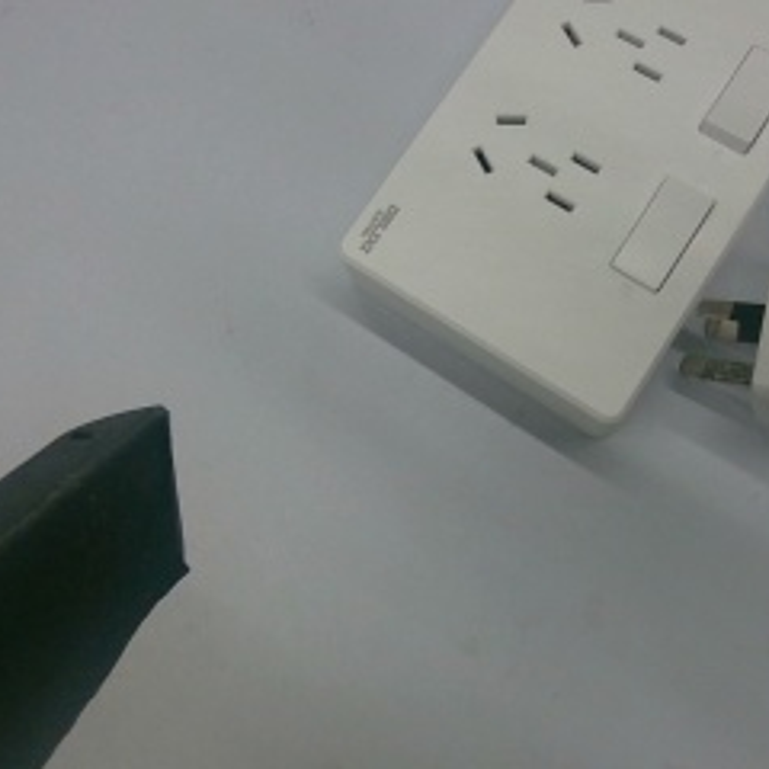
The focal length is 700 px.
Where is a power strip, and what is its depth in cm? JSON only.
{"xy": [543, 232], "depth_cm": 17.9}
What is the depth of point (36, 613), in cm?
6.5
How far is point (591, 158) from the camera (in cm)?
18.1
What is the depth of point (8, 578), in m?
0.061
